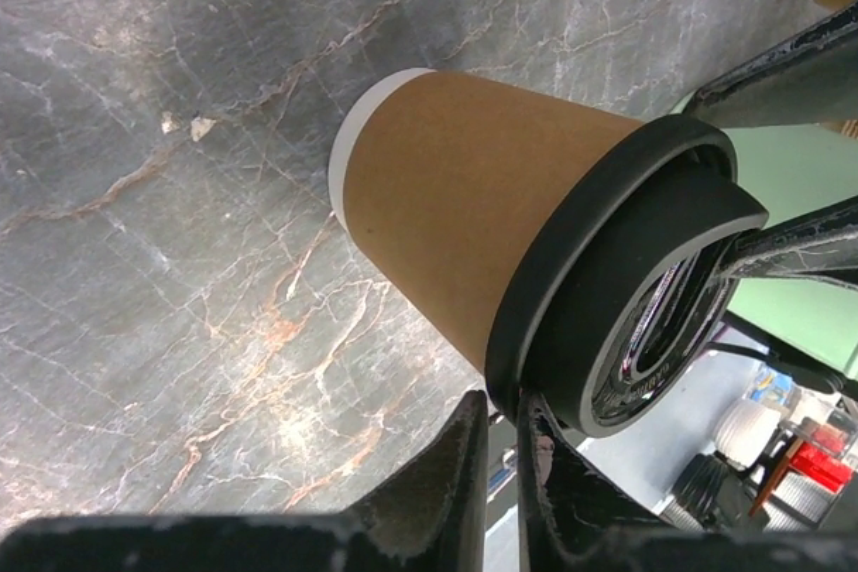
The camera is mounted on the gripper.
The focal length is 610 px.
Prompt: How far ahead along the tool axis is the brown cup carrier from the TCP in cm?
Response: 1.6 cm.

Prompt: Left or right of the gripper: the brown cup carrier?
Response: Right.

